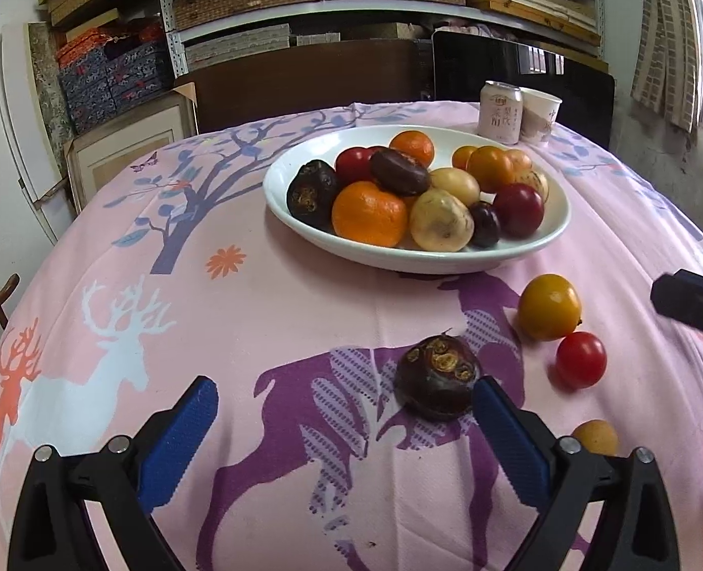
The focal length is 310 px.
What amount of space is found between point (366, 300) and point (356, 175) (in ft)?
0.290

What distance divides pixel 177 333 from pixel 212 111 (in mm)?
1073

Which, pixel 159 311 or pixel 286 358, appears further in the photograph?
pixel 159 311

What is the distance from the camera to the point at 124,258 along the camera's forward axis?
0.766ft

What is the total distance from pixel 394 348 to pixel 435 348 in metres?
0.031

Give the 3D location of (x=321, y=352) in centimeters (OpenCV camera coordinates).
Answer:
(-1.6, 3.5, 16.0)

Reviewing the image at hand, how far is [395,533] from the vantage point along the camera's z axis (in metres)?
0.094

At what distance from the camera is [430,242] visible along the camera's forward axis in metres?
0.180

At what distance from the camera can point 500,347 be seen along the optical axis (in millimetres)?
154

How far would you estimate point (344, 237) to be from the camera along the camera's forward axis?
182mm

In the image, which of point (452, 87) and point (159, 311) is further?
point (452, 87)

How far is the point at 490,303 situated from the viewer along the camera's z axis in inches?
6.92

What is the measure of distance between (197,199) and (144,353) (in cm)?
19.8

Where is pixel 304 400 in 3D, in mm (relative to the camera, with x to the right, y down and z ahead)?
(-22, 55, 141)

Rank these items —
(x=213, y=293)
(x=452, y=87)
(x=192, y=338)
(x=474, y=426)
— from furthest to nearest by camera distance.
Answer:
(x=452, y=87)
(x=213, y=293)
(x=192, y=338)
(x=474, y=426)

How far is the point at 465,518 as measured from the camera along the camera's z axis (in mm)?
95

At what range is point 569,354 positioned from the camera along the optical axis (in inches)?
4.88

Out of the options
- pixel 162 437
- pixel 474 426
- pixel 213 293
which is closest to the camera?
pixel 162 437

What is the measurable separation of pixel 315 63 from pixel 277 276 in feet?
3.410

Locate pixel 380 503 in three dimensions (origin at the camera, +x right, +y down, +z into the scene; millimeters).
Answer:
(13, 89, 104)

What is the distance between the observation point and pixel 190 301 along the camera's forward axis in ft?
0.630

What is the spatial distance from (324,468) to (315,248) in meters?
0.147

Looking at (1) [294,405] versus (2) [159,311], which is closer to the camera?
(1) [294,405]
